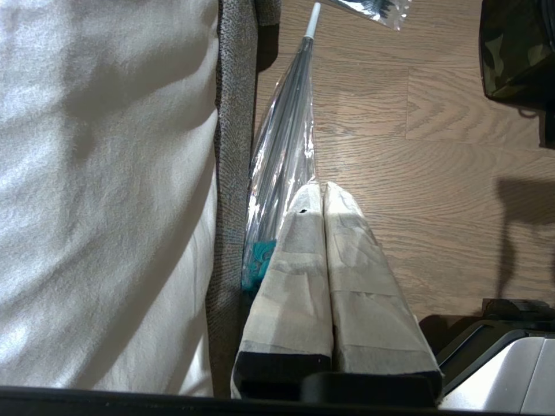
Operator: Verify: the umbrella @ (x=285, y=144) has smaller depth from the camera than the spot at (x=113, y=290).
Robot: No.
